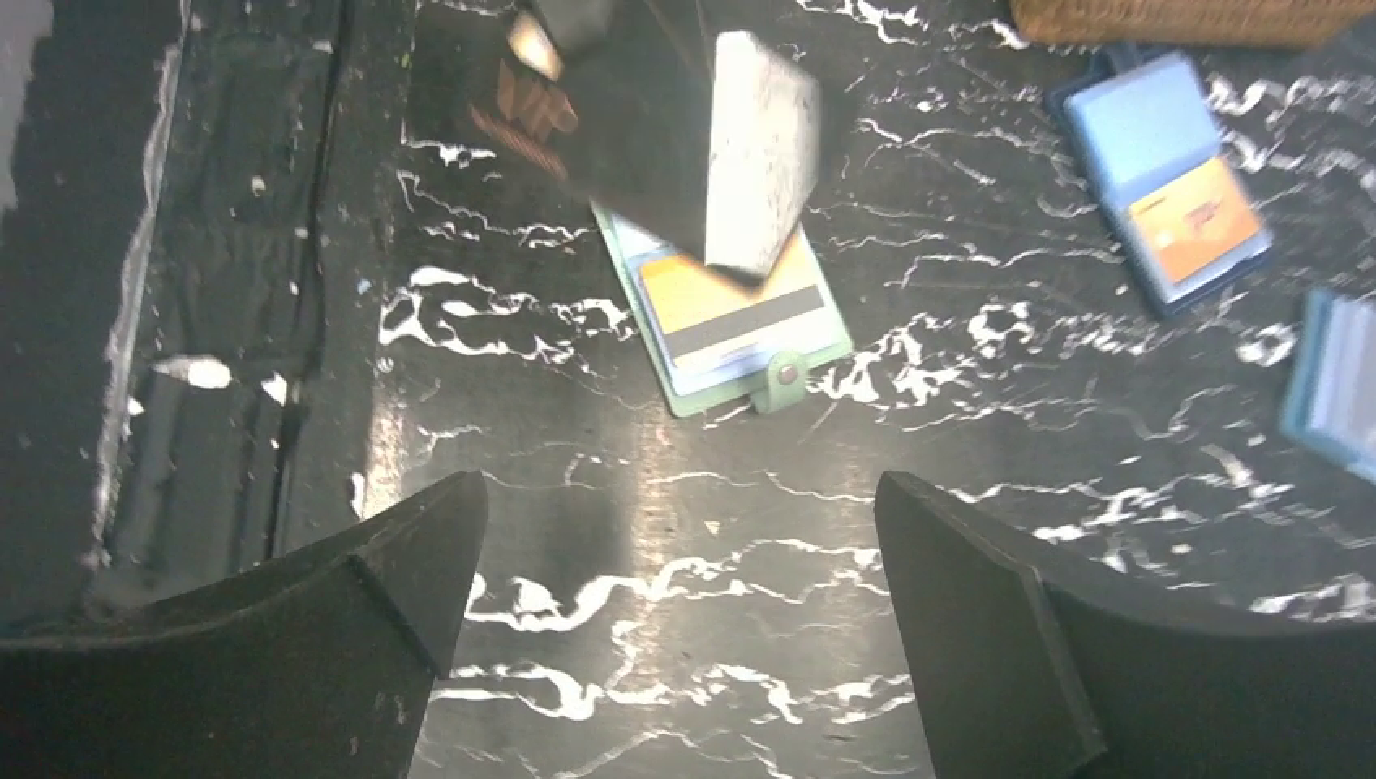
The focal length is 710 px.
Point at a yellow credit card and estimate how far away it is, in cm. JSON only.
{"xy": [714, 315], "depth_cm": 35.0}
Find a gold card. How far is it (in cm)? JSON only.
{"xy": [1196, 219], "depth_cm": 42.8}
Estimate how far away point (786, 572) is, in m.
0.35
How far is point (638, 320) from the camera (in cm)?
35.0
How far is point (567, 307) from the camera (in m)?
0.35
